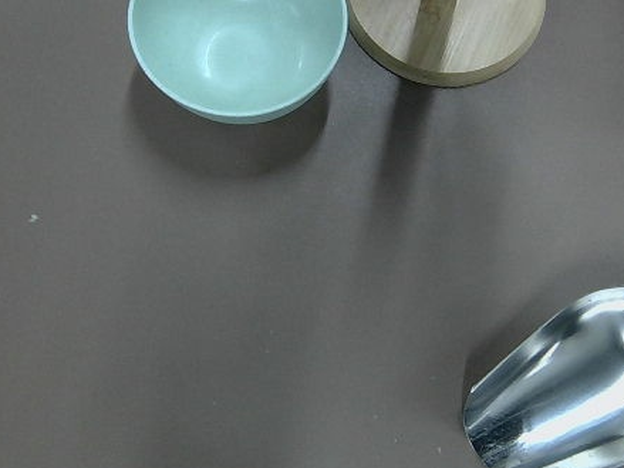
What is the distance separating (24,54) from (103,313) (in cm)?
18.9

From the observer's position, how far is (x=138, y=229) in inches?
17.05

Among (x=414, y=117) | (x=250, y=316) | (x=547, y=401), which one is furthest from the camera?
(x=414, y=117)

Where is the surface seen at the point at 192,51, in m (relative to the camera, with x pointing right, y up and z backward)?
(-0.080, 0.123, -0.445)

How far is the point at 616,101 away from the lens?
454 millimetres

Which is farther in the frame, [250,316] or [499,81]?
[499,81]

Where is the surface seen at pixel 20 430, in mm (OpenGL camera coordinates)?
(-173, -117, -406)

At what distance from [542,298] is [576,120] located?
0.427ft

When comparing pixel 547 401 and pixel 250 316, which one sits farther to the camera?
pixel 250 316

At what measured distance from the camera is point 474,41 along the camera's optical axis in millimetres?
451

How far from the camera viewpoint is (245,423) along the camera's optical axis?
16.02 inches

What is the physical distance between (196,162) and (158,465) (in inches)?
7.50

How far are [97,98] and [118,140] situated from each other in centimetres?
3.4

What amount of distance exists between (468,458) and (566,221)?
168 mm

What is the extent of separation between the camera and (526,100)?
1.491 feet

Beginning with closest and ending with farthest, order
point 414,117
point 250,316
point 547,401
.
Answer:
point 547,401 → point 250,316 → point 414,117

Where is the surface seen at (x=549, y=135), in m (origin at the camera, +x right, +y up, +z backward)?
(0.166, 0.069, -0.449)

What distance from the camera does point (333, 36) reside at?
1.362 feet

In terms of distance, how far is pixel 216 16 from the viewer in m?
0.451

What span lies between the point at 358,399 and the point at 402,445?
0.039 meters

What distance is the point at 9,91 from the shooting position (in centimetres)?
45.4

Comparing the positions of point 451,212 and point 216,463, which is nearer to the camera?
point 216,463

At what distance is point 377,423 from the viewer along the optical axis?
1.335ft
